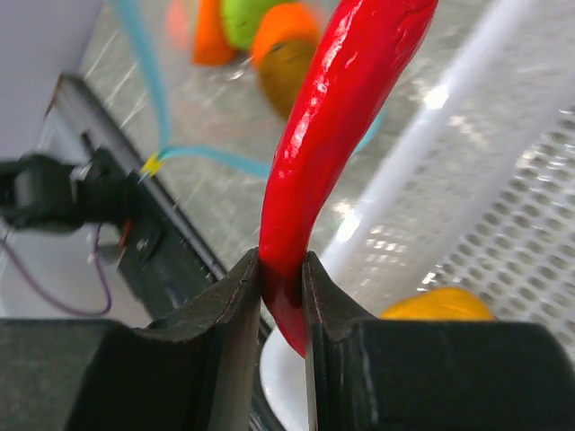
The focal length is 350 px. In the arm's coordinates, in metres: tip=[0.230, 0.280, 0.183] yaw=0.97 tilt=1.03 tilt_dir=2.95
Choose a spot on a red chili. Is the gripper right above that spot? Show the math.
Red chili: pixel (372, 38)
Going straight down, the gripper lands at: (351, 248)
Offset right in the picture ≈ 0.053 m
Offset up in the picture ≈ 0.066 m
Picture right, in the arm's axes = (cos(yaw), sin(yaw)) = (cos(0.97), sin(0.97)) = (0.565, 0.825)
Picture up, in the arm's axes = (-sin(yaw), cos(yaw)) = (-0.825, 0.565)
Move = offset right × picture right + offset up × picture up = 0.053 × (0.565, 0.825) + 0.066 × (-0.825, 0.565) = (-0.025, 0.081) m
Target = tip + move = (0.230, 0.280) + (-0.025, 0.081) = (0.205, 0.361) m
Distance to move = √((-0.025)² + 0.081²) = 0.085 m
Lined up (within 0.02 m)? 0.085 ≥ 0.02, so no
